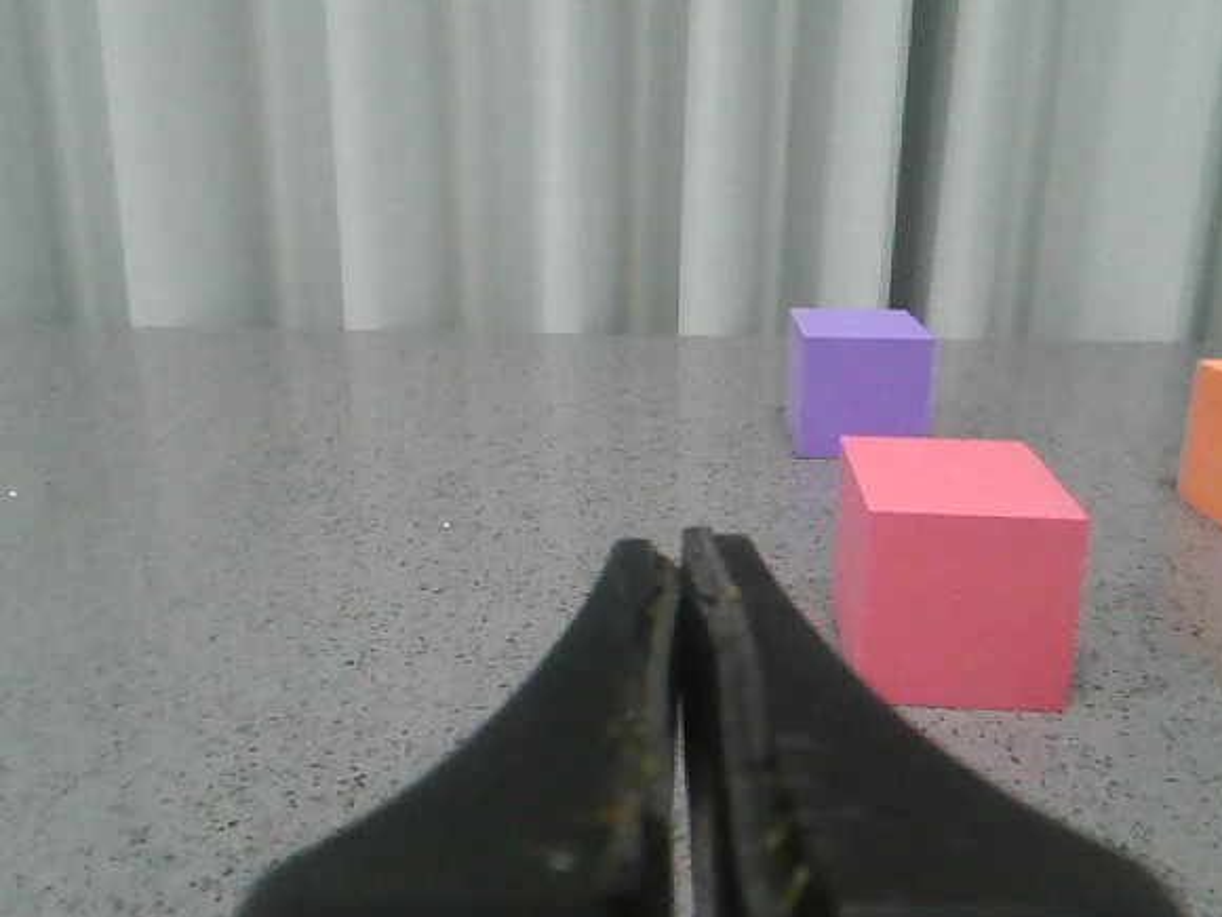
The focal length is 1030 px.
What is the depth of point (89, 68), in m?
0.667
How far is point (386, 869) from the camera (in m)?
0.057
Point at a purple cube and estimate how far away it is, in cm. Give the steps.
Pixel: (858, 382)
Endpoints: (786, 382), (934, 382)
Size in pixels = 934 - 786 = 148 px
Physical size ~ 6.9 cm
Depth = focal length * physical size / size in pixels = 1030 * 6.9 / 148 = 48.0 cm
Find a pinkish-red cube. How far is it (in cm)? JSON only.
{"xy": [959, 572], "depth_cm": 28.6}
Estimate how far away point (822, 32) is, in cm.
67.9
